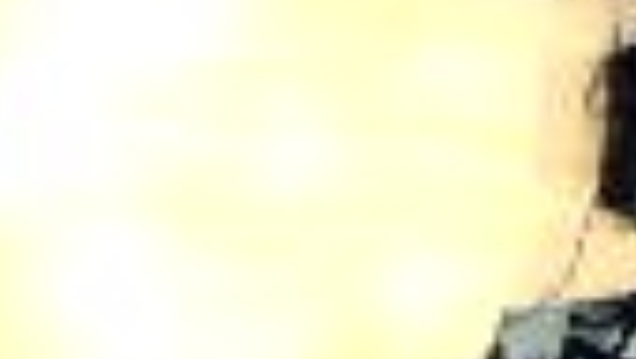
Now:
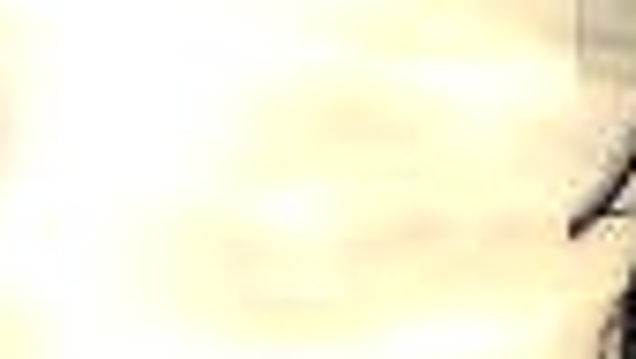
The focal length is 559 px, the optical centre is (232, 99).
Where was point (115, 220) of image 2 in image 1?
out of view
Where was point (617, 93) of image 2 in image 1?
out of view
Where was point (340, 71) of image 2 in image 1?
out of view
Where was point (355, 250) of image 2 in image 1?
out of view
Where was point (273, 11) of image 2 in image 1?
out of view
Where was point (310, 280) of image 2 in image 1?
out of view
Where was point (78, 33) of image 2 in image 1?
out of view
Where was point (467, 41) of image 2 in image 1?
out of view
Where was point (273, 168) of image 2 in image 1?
out of view
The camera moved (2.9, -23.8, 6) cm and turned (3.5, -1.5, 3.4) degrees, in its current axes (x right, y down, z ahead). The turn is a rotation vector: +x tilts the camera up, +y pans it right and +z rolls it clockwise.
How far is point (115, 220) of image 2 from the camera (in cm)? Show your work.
Same point in image 1: out of view, so can't triangulate
Estimated depth ≈ 23.2 cm
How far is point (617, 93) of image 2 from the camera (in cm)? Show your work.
Same point in image 1: out of view, so can't triangulate
Estimated depth ≈ 47.7 cm
